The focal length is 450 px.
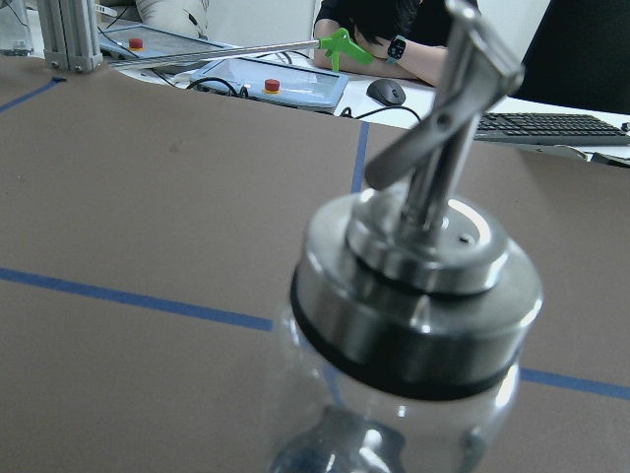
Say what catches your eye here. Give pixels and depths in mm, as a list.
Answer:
- cap (413, 324): 81 mm

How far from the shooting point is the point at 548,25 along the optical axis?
0.62 m

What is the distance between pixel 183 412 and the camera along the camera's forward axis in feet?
0.78

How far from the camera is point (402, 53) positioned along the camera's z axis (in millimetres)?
1124

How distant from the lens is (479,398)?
0.09 metres

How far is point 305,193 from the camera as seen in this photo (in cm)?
44.4

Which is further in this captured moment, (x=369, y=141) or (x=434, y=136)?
(x=369, y=141)

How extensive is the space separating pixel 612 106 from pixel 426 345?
0.80 metres

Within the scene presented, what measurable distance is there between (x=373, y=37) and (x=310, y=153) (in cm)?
75.0

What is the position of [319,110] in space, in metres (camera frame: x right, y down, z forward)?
(0.006, -0.239, 0.876)

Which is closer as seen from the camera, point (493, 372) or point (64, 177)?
point (493, 372)

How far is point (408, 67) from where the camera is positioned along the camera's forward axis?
1150mm

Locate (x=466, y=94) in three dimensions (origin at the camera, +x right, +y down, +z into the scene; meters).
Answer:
(0.025, -0.024, 0.077)

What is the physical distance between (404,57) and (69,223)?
3.214 feet

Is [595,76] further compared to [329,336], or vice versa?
[595,76]

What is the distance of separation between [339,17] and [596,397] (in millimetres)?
1164

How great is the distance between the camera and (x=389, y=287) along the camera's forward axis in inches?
3.39

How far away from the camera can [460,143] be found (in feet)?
0.27
